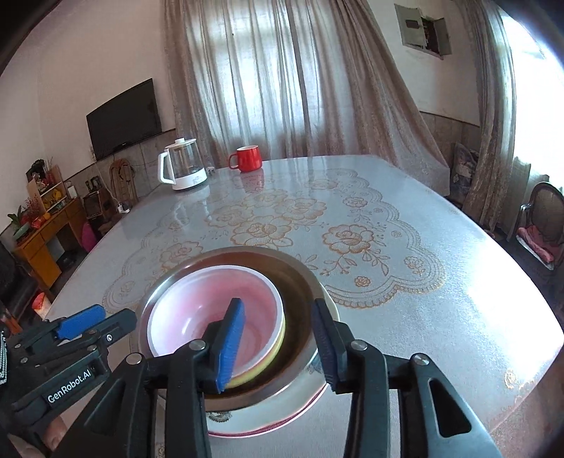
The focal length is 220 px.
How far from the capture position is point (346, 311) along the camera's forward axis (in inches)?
9.16

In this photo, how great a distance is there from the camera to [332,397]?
153mm

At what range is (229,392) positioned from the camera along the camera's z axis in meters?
0.117

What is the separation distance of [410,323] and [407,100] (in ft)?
6.430

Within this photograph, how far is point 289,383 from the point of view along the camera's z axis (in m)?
0.117

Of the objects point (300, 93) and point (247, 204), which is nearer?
point (247, 204)

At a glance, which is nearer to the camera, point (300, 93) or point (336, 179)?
point (336, 179)

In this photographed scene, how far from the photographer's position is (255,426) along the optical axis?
4.38 inches

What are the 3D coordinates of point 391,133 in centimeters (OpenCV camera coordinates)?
(91.4, -90.6, 139.6)

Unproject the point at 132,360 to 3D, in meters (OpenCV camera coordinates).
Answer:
(-0.057, 0.045, 0.062)

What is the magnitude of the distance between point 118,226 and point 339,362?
2.302 ft

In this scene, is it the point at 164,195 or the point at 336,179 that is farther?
the point at 164,195

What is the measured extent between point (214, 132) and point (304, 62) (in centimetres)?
100.2

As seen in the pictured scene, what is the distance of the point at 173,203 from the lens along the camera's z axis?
1.967ft

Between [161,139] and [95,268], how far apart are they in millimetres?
1895

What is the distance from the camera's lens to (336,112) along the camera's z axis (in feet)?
4.892

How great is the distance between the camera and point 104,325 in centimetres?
10.9
